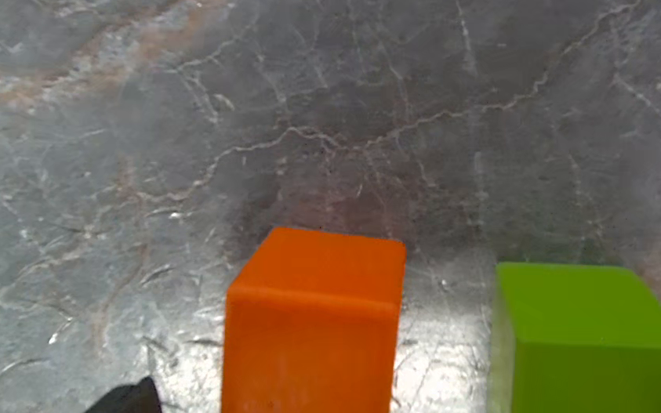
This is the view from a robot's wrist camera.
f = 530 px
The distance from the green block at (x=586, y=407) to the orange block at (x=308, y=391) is five centimetres.
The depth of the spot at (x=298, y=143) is twelve centimetres.
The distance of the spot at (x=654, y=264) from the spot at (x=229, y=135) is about ten centimetres.
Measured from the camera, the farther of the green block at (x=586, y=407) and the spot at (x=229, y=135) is the spot at (x=229, y=135).
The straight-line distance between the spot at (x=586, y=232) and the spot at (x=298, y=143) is seven centimetres.
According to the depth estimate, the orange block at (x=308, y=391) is ten centimetres from the camera.
